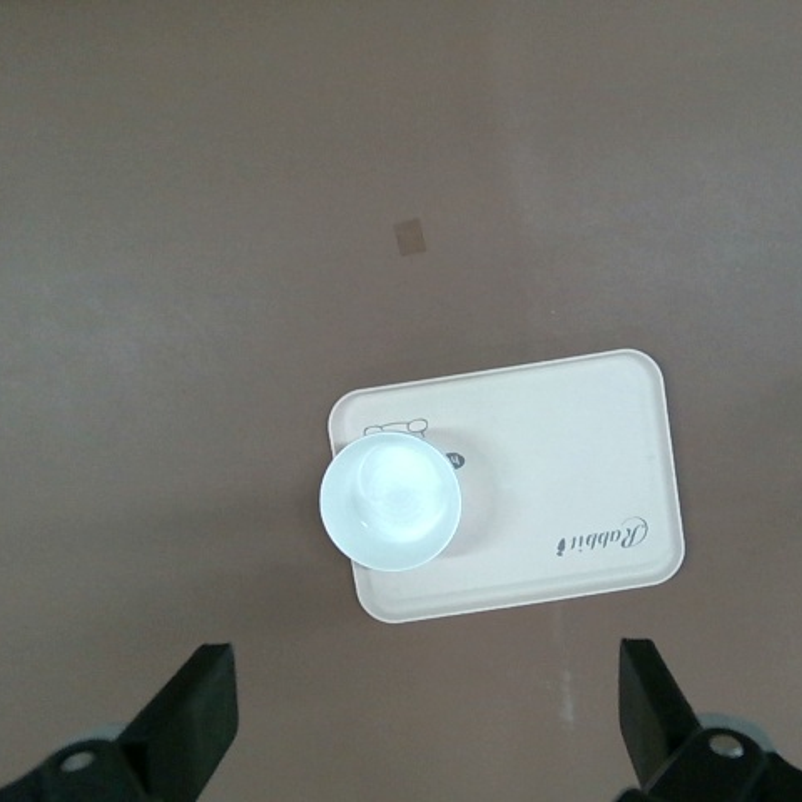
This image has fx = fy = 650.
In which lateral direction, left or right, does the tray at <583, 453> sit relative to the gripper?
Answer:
right
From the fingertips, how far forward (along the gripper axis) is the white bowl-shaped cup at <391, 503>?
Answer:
41.6 cm
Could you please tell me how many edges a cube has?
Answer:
A cube has twelve edges.
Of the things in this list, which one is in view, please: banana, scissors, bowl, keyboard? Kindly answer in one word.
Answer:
Bowl
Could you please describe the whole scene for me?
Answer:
A pale rectangular tray with rounded corners and dark printed designs lies on a plain brownish surface, with a round white bowl-shaped vessel near its left end. Two dark gripper fingers reach in from the bottom corners of the view.
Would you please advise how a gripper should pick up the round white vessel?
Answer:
Gently, by its rim, keeping it upright.
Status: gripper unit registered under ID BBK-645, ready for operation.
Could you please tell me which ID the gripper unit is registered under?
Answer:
The gripper unit is registered under ID BBK-645.
